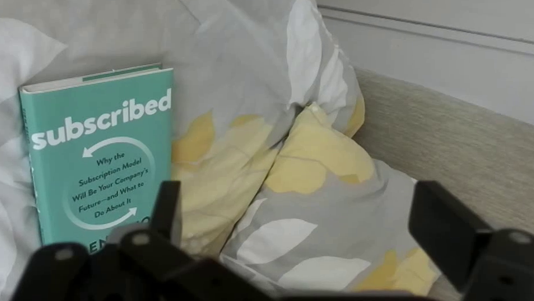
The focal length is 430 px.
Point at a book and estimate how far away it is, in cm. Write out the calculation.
Pixel: (100, 157)
Endpoints: (31, 172), (171, 151)
Span in the image = √((171 - 31)² + (172 - 151)²) = 142 px
Actual span ≈ 16.2 cm
Depth = focal length · actual span / span in the image = 430 · 16.2 / 142 = 49.1 cm
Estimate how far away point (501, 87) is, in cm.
114.0
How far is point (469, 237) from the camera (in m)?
0.125
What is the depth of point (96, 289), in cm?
11.1
